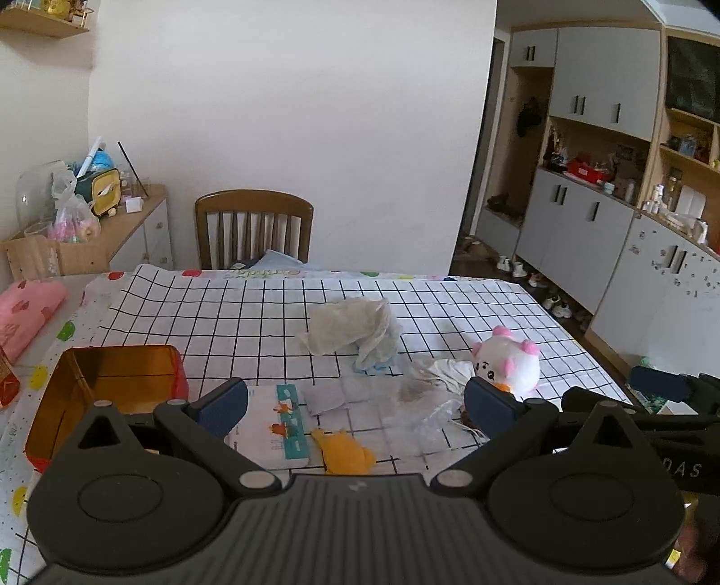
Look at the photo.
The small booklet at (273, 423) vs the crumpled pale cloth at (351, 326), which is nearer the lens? Looking at the small booklet at (273, 423) and the crumpled pale cloth at (351, 326), the camera sits closer to the small booklet.
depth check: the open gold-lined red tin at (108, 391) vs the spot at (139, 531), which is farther For the open gold-lined red tin at (108, 391) versus the spot at (139, 531), the deeper object is the open gold-lined red tin at (108, 391).
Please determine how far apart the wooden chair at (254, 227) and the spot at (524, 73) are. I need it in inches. A straight line from the wooden chair at (254, 227) to the spot at (524, 73) would be 114.4 in long.
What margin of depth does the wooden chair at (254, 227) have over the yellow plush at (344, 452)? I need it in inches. The difference in camera distance, the wooden chair at (254, 227) minus the yellow plush at (344, 452), is 36.0 in.
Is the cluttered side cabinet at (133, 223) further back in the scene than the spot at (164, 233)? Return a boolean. false
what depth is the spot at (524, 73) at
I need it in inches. The distance from the camera to the spot at (524, 73) is 91.9 in.
